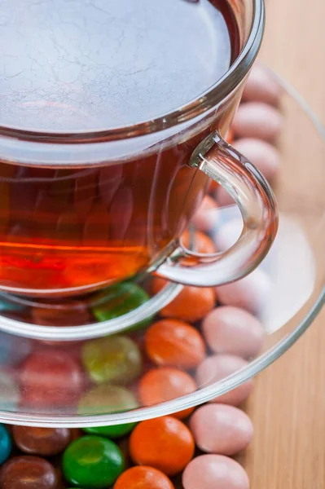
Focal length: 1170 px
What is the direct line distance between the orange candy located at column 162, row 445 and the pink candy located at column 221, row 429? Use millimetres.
About 14 mm
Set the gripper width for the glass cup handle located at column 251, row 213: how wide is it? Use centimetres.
About 3 cm
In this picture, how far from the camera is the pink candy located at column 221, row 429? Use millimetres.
About 257 mm
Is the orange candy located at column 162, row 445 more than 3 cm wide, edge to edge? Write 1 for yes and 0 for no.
0
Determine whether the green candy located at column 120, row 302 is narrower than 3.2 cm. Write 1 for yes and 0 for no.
1
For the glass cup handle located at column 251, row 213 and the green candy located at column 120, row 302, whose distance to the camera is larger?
The green candy
